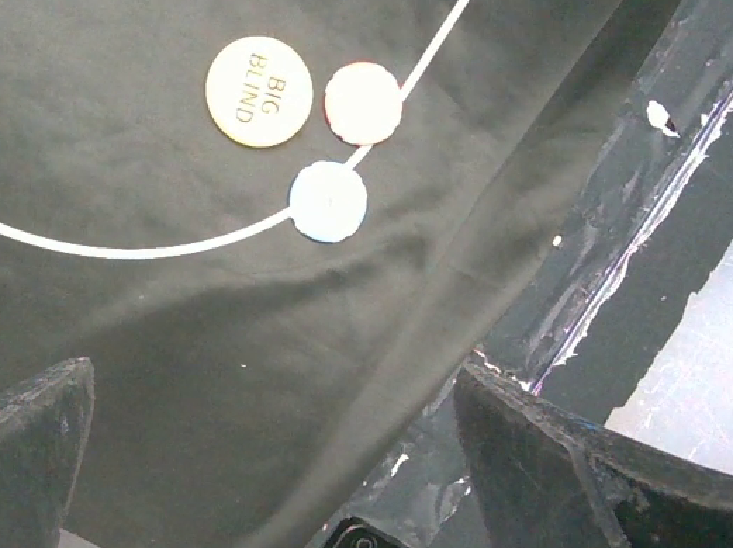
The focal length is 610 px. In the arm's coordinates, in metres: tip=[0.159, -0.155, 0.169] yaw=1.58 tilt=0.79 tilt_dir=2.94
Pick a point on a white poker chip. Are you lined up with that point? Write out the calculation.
White poker chip: pixel (363, 96)
Where the gripper would land if lowered vertically: (209, 303)
Error right in the picture ~ 0.075 m
Error up in the picture ~ 0.102 m
Picture right, in the arm's axes = (cos(yaw), sin(yaw)) = (cos(1.58), sin(1.58)) = (-0.009, 1.000)
Picture up, in the arm's axes = (-sin(yaw), cos(yaw)) = (-1.000, -0.009)
Move = error right * picture right + error up * picture up = 0.075 * (-0.009, 1.000) + 0.102 * (-1.000, -0.009) = (-0.103, 0.074) m
Goal = tip + move = (0.159, -0.155) + (-0.103, 0.074) = (0.056, -0.081) m
Length of the move = sqrt((-0.103)**2 + 0.074**2) = 0.127 m
Lined up (within 0.02 m)? 0.127 >= 0.02, so no
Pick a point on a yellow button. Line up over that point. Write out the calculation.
Yellow button: pixel (259, 77)
Where the gripper would land if lowered vertically: (209, 303)
Error right in the picture ~ 0.023 m
Error up in the picture ~ 0.108 m
Picture right, in the arm's axes = (cos(yaw), sin(yaw)) = (cos(1.58), sin(1.58)) = (-0.009, 1.000)
Picture up, in the arm's axes = (-sin(yaw), cos(yaw)) = (-1.000, -0.009)
Move = error right * picture right + error up * picture up = 0.023 * (-0.009, 1.000) + 0.108 * (-1.000, -0.009) = (-0.108, 0.022) m
Goal = tip + move = (0.159, -0.155) + (-0.108, 0.022) = (0.051, -0.133) m
Length of the move = sqrt((-0.108)**2 + 0.022**2) = 0.110 m
Lined up before the move (within 0.02 m)? 0.110 >= 0.02, so no
